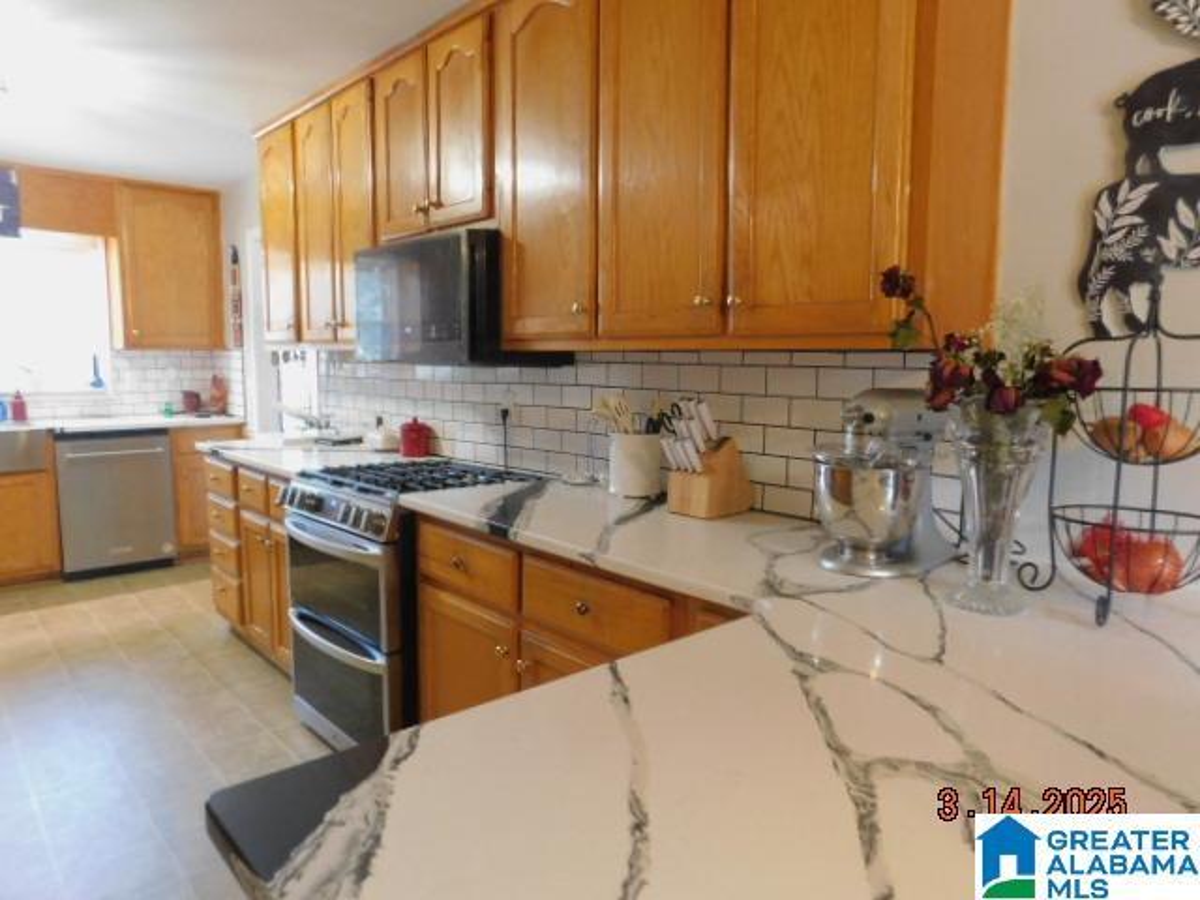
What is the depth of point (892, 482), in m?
1.55
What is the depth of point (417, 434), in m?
3.26
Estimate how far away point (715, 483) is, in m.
2.00
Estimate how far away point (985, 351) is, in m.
1.30
